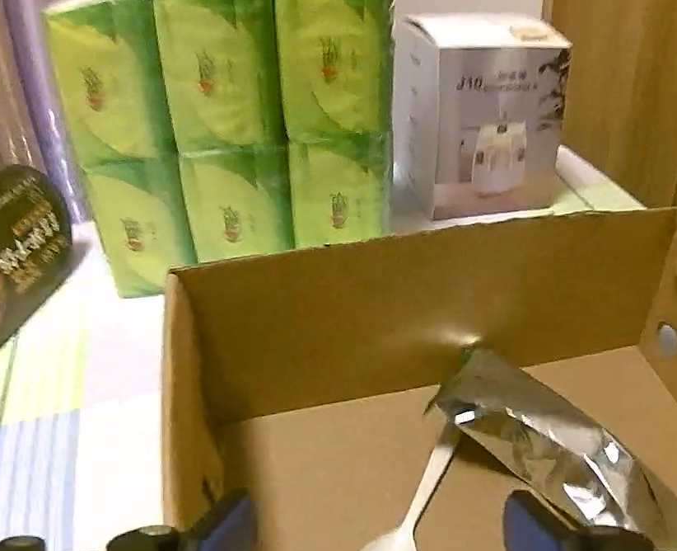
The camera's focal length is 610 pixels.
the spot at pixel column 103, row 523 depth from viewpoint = 34 cm.
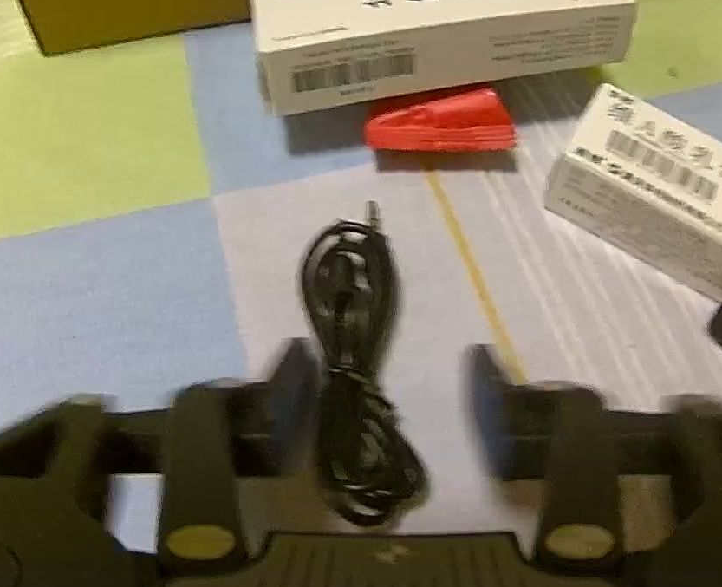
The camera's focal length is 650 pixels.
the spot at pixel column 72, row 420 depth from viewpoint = 9 cm.
